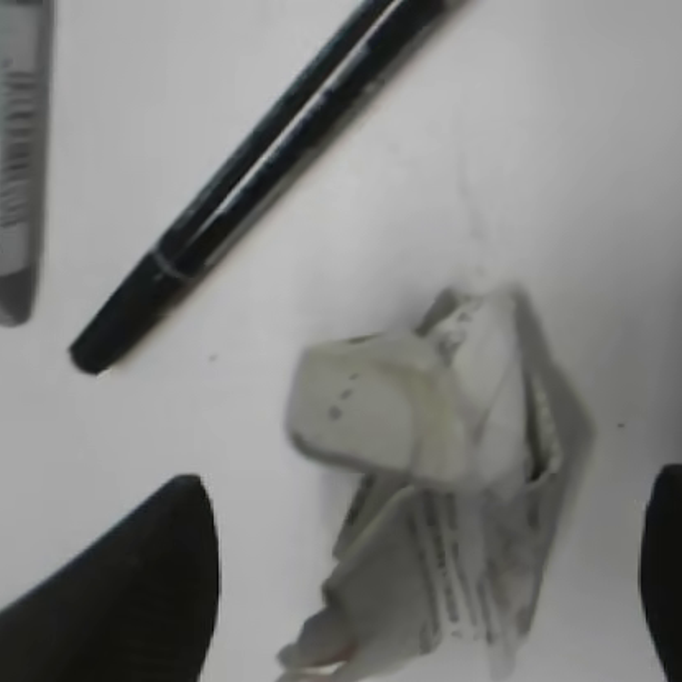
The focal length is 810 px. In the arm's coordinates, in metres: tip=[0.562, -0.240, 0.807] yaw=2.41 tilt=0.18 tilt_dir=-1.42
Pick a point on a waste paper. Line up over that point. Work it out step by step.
Waste paper: at (437, 495)
Where the gripper would land: (437, 514)
Gap right in the picture ≈ -0.001 m
Gap up in the picture ≈ 0.004 m
Picture right, in the arm's axes = (cos(yaw), sin(yaw)) = (cos(2.41), sin(2.41)) = (-0.744, 0.668)
Picture up, in the arm's axes = (-sin(yaw), cos(yaw)) = (-0.668, -0.744)
Move = gap right × picture right + gap up × picture up = -0.001 × (-0.744, 0.668) + 0.004 × (-0.668, -0.744) = (-0.002, -0.004) m
Target = tip + move = (0.562, -0.240) + (-0.002, -0.004) = (0.560, -0.244) m
Length of the move = √((-0.002)² + (-0.004)²) = 0.004 m
Lined up before moving (within 0.02 m)? 0.004 < 0.02, so yes
